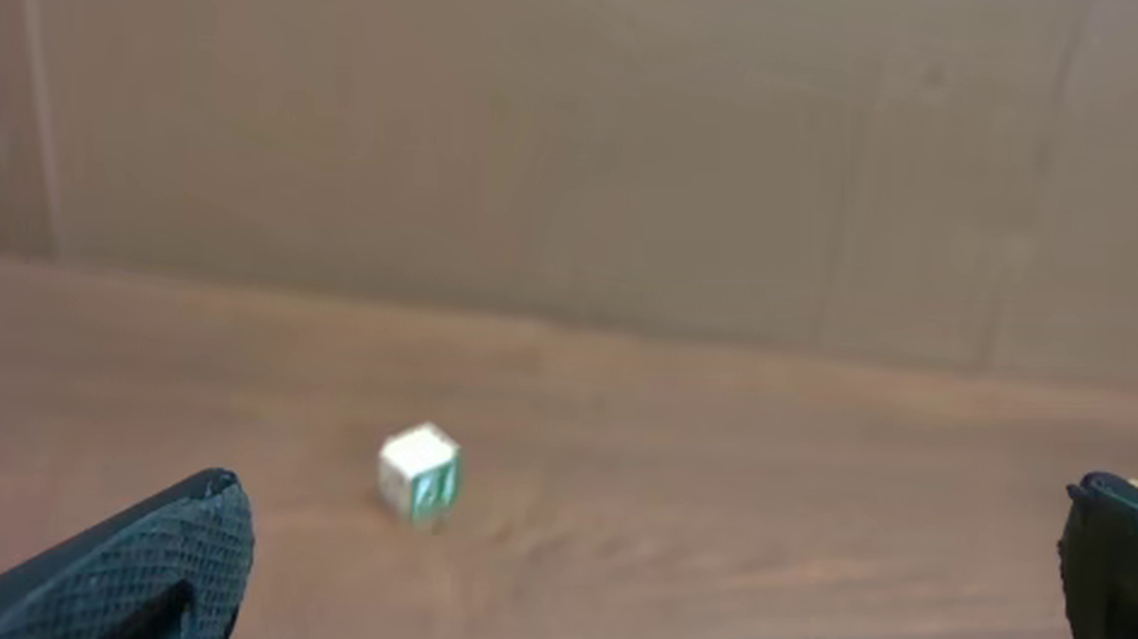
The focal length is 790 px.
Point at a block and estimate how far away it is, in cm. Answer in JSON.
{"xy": [415, 464], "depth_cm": 39.9}
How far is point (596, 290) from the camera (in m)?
0.652
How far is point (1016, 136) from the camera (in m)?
0.602
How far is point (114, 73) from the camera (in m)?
0.615
